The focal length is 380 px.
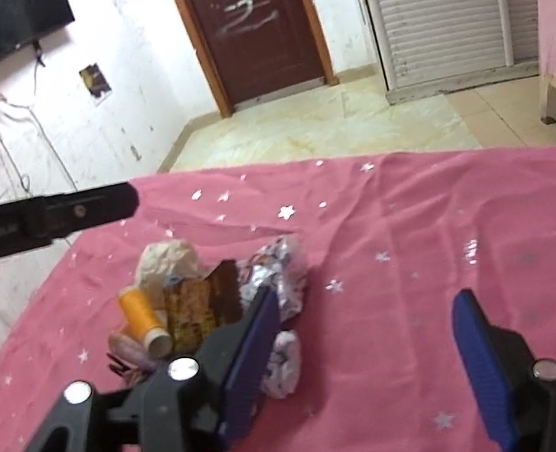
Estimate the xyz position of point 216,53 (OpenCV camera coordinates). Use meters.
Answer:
(-0.499, -1.233, 2.553)

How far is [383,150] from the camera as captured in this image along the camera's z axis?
5.592ft

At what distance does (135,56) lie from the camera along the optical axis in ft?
7.39

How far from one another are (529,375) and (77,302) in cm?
35.6

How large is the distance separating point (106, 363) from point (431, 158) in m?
0.29

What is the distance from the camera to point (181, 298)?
19.5cm

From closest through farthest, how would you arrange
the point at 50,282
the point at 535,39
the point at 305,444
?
the point at 305,444
the point at 50,282
the point at 535,39

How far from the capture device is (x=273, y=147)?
7.031 ft

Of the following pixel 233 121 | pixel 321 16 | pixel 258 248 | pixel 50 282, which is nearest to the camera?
pixel 258 248

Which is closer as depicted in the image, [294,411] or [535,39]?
[294,411]

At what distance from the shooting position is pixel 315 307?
217 millimetres

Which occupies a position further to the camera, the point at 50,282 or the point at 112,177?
the point at 112,177

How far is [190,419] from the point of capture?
0.229ft

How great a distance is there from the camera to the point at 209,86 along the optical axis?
2.67 meters

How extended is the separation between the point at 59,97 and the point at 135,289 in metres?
1.77

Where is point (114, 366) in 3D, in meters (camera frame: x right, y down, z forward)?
(-0.111, 0.090, 0.220)

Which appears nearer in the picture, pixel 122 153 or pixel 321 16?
pixel 122 153

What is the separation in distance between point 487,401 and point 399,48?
2096 mm

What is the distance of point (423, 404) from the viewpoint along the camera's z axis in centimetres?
14.8

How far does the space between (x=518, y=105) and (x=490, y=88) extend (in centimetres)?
28.2

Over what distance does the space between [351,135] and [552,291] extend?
6.052 ft

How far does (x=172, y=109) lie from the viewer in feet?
8.84

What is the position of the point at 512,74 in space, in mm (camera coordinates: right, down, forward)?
(1322, -888, 1762)
